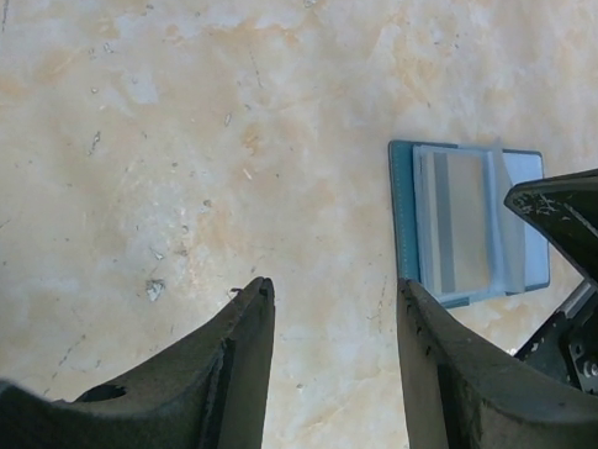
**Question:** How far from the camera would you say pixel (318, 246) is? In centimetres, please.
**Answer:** 28 centimetres.

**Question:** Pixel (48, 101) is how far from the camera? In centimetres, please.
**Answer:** 21 centimetres.

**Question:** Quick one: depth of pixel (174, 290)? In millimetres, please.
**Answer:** 233 millimetres.

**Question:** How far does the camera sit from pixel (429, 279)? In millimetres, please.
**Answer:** 319 millimetres.

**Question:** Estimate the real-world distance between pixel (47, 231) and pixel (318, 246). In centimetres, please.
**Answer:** 13 centimetres.

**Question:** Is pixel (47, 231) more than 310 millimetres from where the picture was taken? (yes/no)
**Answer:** No.

